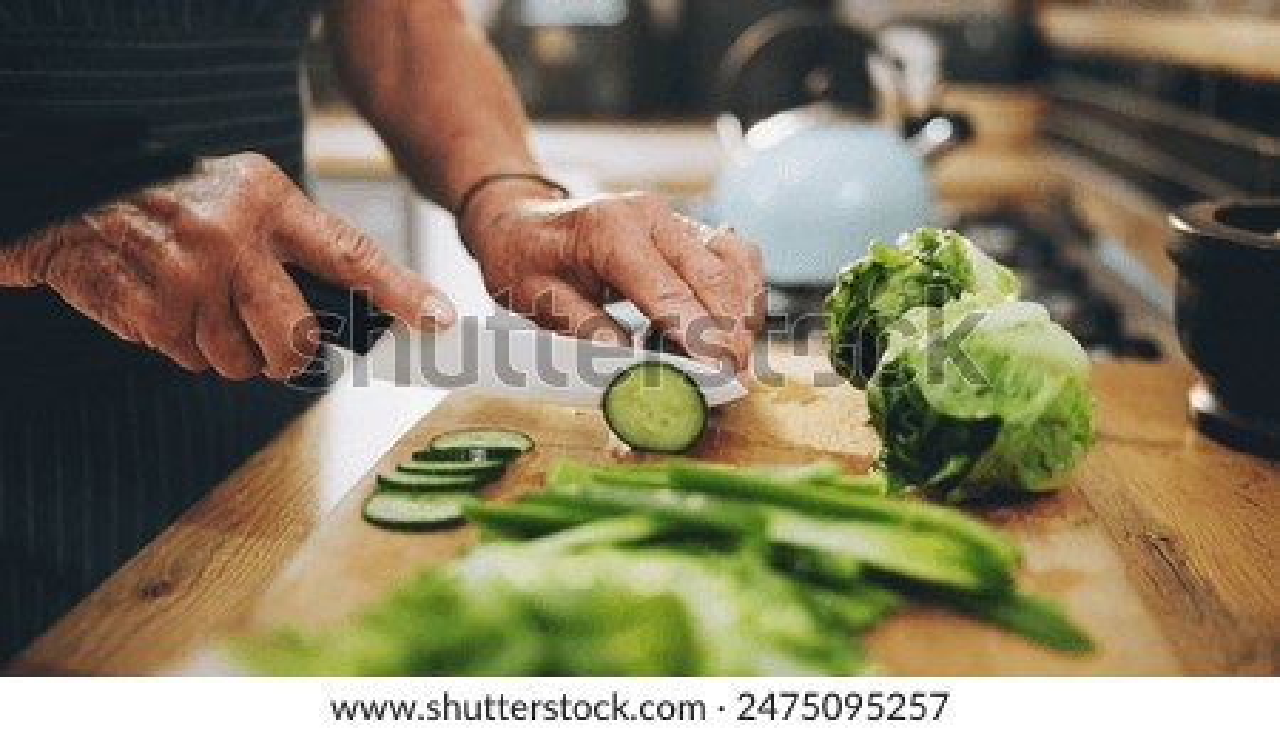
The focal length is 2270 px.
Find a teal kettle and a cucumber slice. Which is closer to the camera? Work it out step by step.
Teal kettle: pixel (817, 149), depth ≈ 169.6 cm
Cucumber slice: pixel (416, 510), depth ≈ 100.8 cm
Comparison: 100.8 < 169.6
Answer: cucumber slice
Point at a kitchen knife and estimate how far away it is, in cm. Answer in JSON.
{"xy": [524, 362], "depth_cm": 113.9}
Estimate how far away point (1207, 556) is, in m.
1.033
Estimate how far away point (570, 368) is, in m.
1.130
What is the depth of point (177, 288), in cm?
105.3
